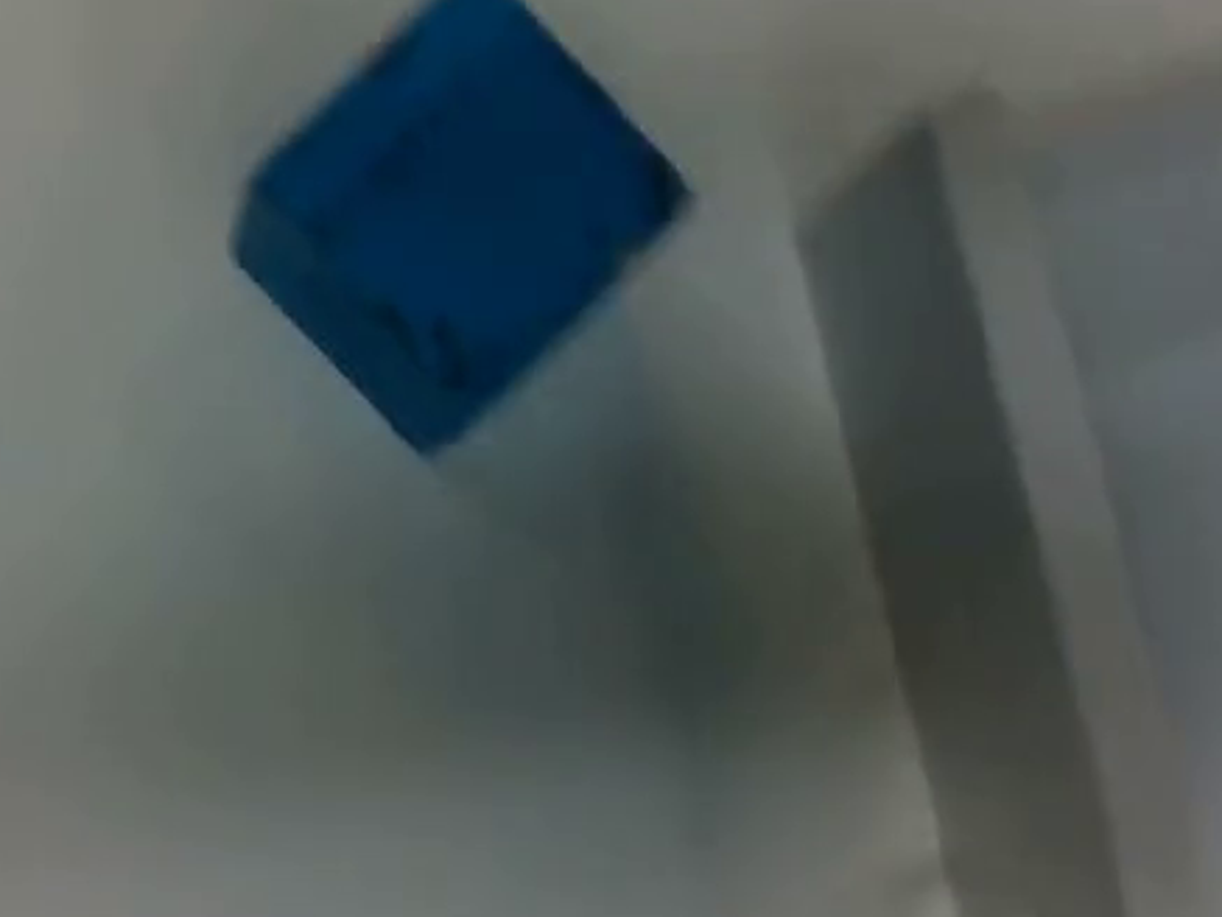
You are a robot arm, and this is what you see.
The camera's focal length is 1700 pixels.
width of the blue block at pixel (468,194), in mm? 63
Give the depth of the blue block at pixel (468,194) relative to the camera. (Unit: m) 0.255
